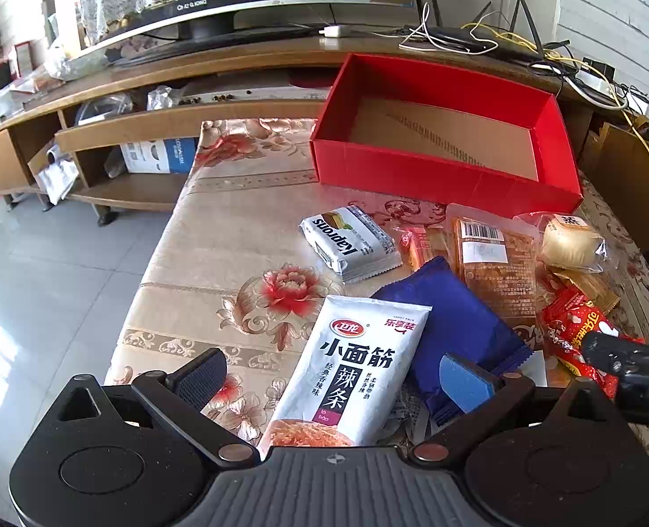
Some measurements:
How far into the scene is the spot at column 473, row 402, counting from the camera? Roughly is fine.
4 inches.
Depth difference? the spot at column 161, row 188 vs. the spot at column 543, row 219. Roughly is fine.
15 inches.
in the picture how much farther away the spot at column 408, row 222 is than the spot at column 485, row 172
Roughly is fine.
2 inches.
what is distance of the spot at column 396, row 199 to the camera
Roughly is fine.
14 inches.
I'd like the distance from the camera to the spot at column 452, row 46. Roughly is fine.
19 inches.
